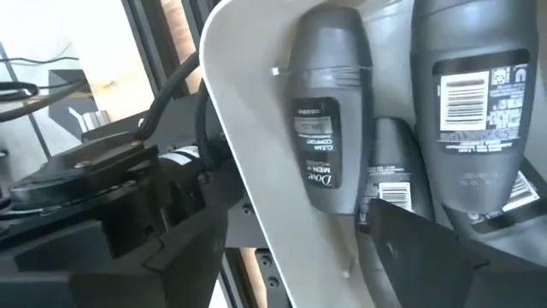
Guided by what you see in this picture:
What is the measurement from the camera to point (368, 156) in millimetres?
140

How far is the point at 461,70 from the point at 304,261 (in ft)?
0.370

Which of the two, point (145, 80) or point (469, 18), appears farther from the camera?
point (145, 80)

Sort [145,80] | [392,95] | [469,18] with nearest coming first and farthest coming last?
[469,18] → [392,95] → [145,80]

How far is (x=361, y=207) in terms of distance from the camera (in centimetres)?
14.7

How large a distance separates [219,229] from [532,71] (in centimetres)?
12.7

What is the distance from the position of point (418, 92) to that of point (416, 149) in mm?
31

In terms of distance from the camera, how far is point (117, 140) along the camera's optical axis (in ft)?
0.478

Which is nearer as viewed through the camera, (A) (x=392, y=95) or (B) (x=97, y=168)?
(B) (x=97, y=168)

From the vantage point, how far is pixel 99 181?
0.329ft

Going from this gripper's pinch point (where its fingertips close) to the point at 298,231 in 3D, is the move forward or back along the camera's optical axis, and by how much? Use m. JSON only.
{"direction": "forward", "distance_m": 0.037}

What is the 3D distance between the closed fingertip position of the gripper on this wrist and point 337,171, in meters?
0.038

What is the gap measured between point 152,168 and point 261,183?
5.3cm

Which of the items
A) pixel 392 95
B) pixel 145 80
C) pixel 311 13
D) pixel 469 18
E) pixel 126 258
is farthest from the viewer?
pixel 145 80

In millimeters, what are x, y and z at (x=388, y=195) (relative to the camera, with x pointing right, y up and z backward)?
(58, -20, -141)

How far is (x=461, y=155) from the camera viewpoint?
0.117 m

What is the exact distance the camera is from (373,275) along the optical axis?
5.87 inches

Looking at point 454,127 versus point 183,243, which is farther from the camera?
point 454,127

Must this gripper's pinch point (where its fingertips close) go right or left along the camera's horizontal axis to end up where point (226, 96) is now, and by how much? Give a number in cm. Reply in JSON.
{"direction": "left", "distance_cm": 3.2}

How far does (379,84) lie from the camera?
6.29 inches

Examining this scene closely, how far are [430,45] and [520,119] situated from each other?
44mm

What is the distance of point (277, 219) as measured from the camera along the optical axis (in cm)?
13.5

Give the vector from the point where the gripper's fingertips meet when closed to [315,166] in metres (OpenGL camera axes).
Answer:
(0.011, 0.014, -0.033)

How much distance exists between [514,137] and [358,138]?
2.35 inches

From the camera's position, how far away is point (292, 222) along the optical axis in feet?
0.474

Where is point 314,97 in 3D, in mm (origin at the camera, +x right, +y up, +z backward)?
(19, 28, -131)

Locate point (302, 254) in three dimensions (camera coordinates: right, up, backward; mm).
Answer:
(14, -52, -146)
